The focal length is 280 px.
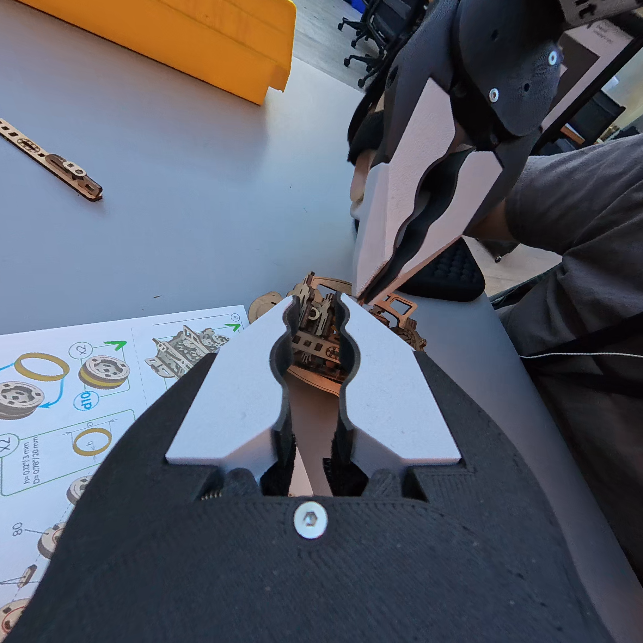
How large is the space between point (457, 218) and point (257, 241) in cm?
16.1

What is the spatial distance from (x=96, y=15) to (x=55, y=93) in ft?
0.374

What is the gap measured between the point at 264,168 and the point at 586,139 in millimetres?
3293

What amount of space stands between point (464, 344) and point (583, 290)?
12.5 centimetres

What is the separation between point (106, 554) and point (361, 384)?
6.4cm

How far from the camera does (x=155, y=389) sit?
158 mm

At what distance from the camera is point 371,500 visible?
5.3cm

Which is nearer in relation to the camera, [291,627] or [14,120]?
[291,627]

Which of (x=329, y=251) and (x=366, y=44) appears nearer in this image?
(x=329, y=251)

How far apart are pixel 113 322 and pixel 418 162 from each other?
187 mm

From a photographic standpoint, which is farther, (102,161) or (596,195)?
(596,195)

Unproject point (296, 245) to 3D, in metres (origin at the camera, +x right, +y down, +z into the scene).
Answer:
(-0.024, -0.071, 0.267)

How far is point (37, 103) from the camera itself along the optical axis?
0.697 feet

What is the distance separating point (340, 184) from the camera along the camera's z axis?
0.356 meters

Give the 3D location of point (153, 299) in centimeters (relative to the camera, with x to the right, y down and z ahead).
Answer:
(-10.9, -1.4, 18.2)

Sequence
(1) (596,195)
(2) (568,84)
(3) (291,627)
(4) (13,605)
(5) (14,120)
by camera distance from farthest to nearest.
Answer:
(2) (568,84) → (1) (596,195) → (5) (14,120) → (4) (13,605) → (3) (291,627)

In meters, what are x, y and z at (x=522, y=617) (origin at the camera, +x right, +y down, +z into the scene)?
(0.028, 0.042, 0.040)

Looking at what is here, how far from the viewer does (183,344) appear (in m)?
0.177

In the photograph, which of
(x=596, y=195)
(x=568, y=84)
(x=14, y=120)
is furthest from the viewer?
(x=568, y=84)

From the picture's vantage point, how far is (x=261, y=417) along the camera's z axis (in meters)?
0.073

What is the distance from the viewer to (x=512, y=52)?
13.5 cm

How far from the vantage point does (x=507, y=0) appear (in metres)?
0.127

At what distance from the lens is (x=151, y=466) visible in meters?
0.062
